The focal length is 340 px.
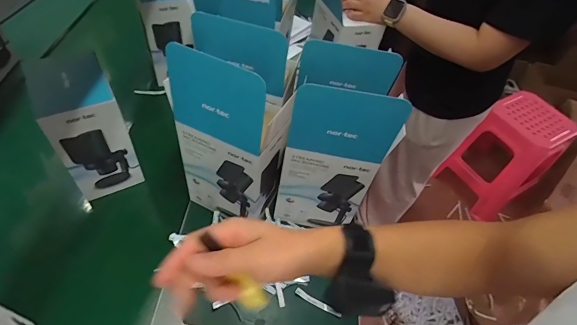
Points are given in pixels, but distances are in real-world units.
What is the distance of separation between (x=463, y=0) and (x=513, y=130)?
26.73 inches

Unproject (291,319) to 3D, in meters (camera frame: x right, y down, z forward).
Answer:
(0.005, 0.274, 0.603)

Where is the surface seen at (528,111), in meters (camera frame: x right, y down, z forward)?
(0.992, -0.210, 1.424)

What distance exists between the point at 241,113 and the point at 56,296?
1.800ft

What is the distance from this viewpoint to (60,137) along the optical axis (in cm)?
55.2

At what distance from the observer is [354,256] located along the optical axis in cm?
34.7

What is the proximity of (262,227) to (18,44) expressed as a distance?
976mm

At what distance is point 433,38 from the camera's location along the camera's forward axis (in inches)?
30.41

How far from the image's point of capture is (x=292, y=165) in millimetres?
560

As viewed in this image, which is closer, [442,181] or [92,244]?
[92,244]

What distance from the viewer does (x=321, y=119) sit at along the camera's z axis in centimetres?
46.6

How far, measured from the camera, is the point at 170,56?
44.7cm

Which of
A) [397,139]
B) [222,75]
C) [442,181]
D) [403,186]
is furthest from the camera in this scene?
[442,181]

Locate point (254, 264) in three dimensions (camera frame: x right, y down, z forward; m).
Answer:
(-0.032, 0.093, 0.317)

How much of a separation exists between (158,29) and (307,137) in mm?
524

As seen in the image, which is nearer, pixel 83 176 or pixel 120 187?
pixel 83 176

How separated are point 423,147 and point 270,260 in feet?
2.770

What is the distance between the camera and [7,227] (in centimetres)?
92.7

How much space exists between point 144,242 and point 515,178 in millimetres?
1552

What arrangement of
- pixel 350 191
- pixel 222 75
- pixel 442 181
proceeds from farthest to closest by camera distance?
pixel 442 181 > pixel 350 191 > pixel 222 75

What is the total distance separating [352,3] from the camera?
0.768 metres

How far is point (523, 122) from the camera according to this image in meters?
1.416

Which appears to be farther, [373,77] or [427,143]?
[427,143]
